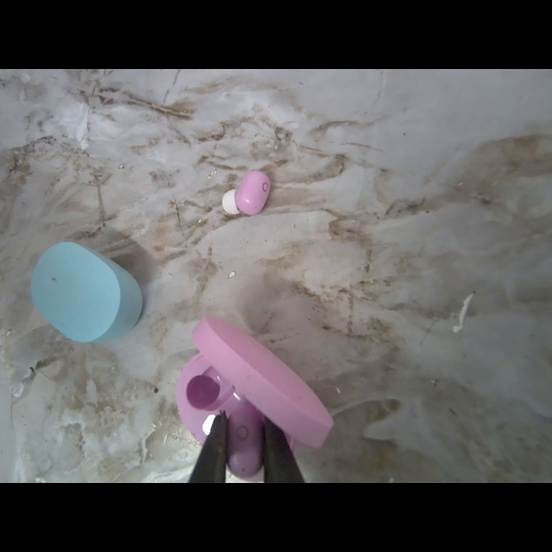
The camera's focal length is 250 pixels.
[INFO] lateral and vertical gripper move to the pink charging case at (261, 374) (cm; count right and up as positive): 1, 3
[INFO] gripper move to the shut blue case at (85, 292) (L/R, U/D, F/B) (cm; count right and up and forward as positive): -8, 3, 5
